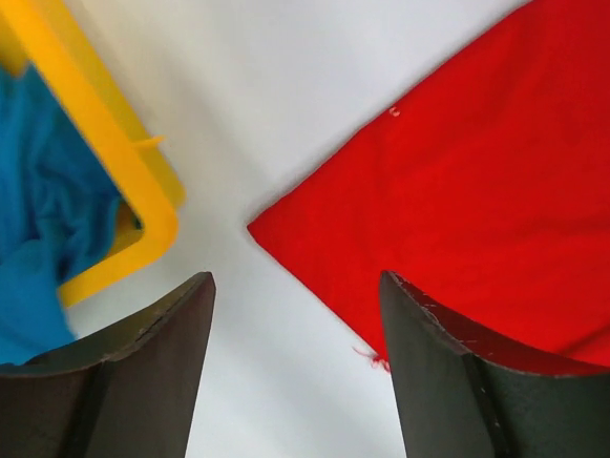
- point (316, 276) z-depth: 24.4 centimeters
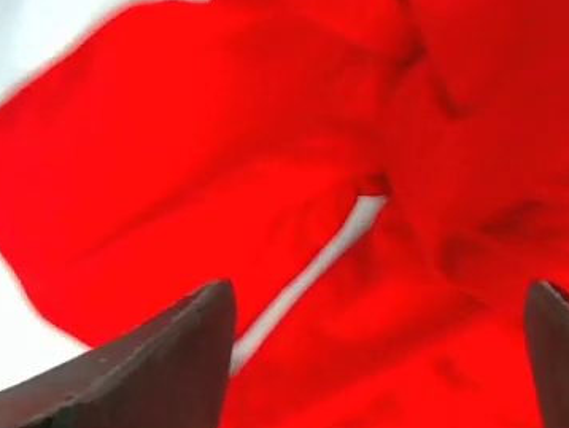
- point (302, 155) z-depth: 26.1 centimeters
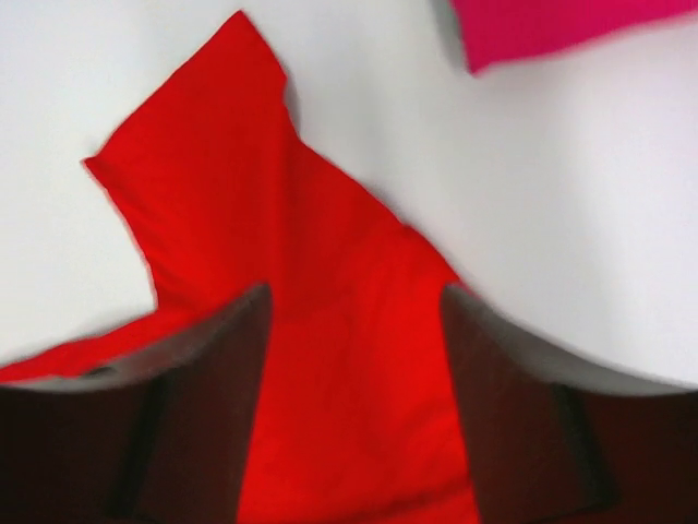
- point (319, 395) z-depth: 30.6 centimeters
